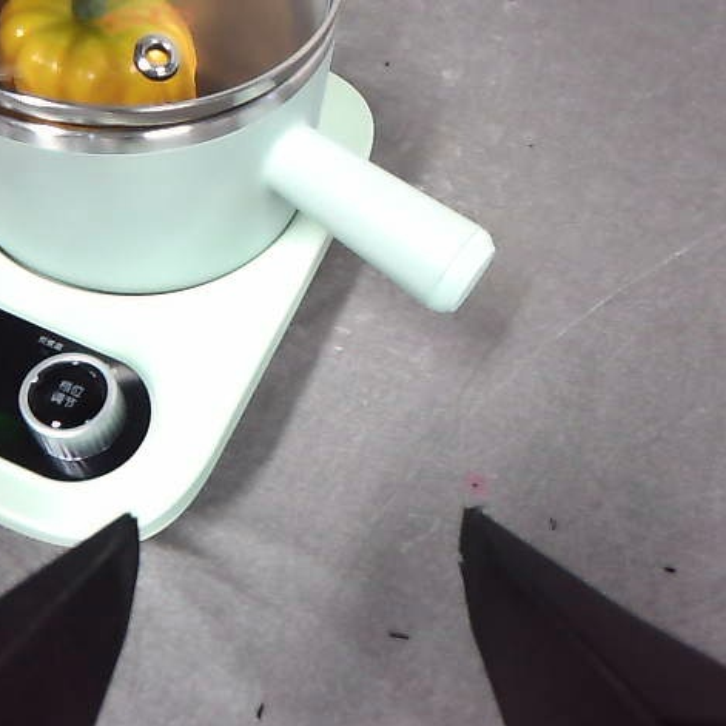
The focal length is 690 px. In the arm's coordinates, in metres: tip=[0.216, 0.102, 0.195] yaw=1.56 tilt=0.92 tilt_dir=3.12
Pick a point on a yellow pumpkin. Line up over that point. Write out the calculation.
Yellow pumpkin: at (63, 50)
Going straight down, the gripper lands at: (285, 678)
Error right in the picture ≈ -0.092 m
Error up in the picture ≈ 0.207 m
Picture right, in the arm's axes = (cos(yaw), sin(yaw)) = (cos(1.56), sin(1.56)) = (0.011, 1.000)
Picture up, in the arm's axes = (-sin(yaw), cos(yaw)) = (-1.000, 0.011)
Move = error right · picture right + error up · picture up = -0.092 · (0.011, 1.000) + 0.207 · (-1.000, 0.011) = (-0.208, -0.090) m
New position = tip + move = (0.216, 0.102) + (-0.208, -0.090) = (0.008, 0.012) m
Distance to move = √((-0.208)² + (-0.090)²) = 0.227 m
Already lined up (within 0.02 m)? 0.227 ≥ 0.02, so no
